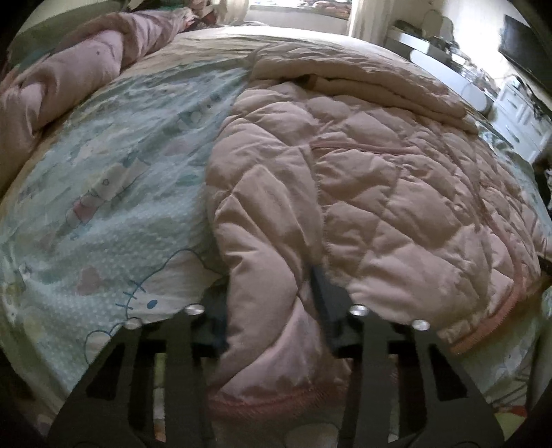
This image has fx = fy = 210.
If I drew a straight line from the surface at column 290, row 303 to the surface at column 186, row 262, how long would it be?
7.8 cm
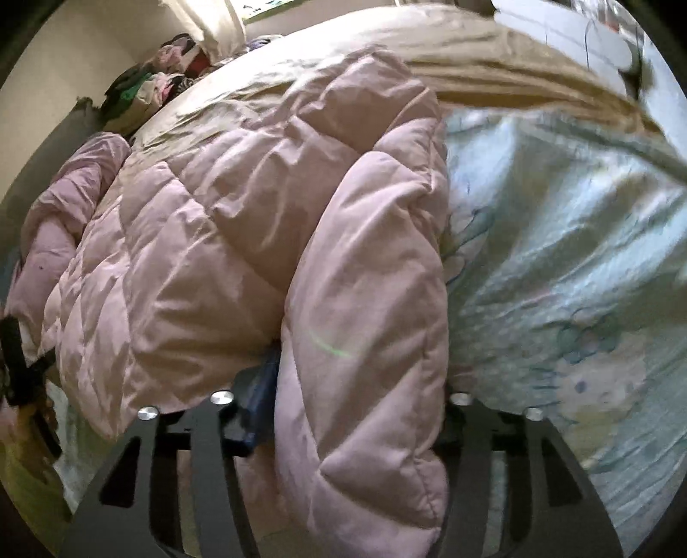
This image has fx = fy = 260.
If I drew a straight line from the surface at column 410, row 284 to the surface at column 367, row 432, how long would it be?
4.7 cm
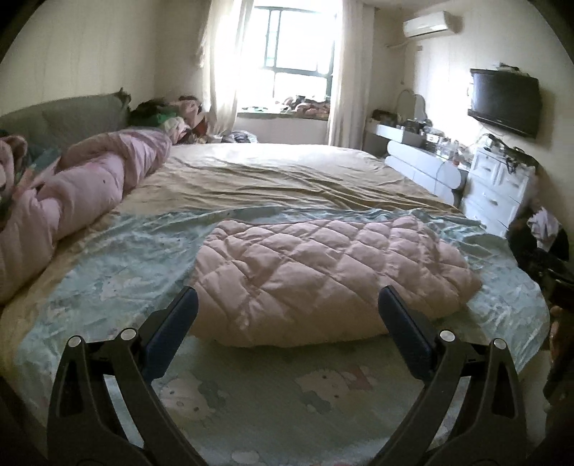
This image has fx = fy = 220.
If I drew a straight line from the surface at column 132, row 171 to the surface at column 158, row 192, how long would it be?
17.4 cm
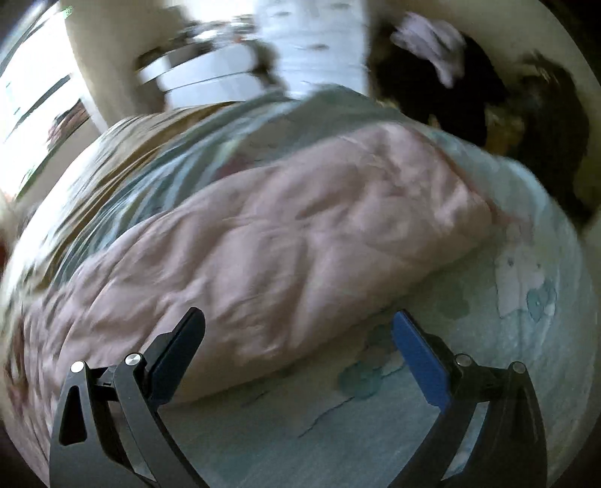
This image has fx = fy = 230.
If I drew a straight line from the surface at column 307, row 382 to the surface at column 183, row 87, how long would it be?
186.6 cm
